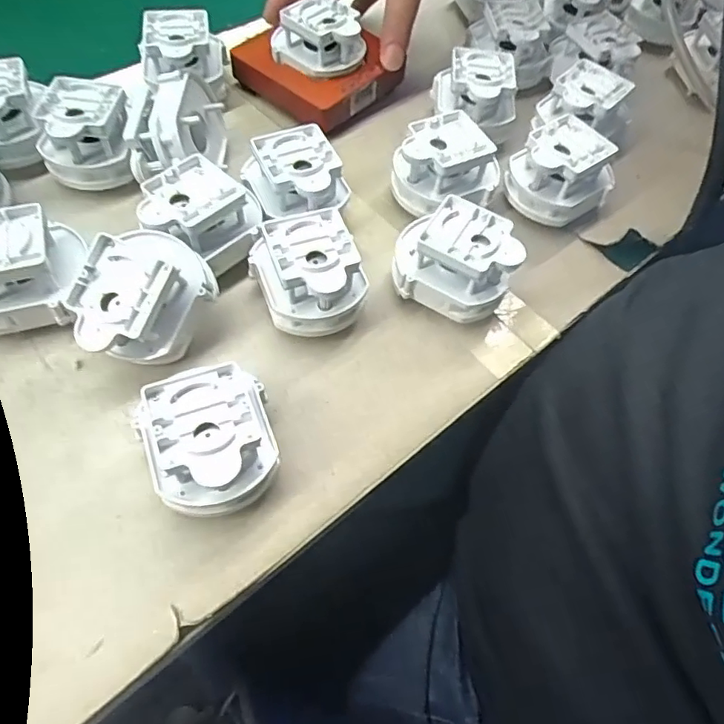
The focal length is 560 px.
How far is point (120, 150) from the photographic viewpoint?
13.75 inches

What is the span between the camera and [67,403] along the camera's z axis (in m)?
0.29

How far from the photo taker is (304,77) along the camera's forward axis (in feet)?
1.33

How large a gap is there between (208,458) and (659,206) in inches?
14.33

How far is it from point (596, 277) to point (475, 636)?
0.26 metres

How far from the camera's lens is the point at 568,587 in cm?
28.6

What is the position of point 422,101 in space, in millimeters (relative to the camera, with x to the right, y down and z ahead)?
(48, -208, 449)

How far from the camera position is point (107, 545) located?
0.859ft

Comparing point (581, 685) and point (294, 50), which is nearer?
point (581, 685)

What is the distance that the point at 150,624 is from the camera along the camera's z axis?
0.804ft

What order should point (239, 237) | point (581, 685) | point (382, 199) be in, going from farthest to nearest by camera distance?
point (382, 199) → point (239, 237) → point (581, 685)

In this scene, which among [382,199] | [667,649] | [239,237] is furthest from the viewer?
[382,199]

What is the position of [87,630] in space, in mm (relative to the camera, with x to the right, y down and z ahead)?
(-119, 116, 243)

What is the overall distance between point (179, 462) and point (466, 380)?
167 millimetres

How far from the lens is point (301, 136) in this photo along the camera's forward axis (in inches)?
13.51

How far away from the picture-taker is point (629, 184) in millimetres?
426

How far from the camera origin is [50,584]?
253 millimetres

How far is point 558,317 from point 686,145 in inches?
8.37

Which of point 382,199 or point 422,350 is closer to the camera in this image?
point 422,350

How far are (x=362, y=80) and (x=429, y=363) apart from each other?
232mm

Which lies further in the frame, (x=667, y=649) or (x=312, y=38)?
(x=312, y=38)

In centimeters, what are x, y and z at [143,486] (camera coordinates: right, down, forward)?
(-10.8, 6.1, 27.6)

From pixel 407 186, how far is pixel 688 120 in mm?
257
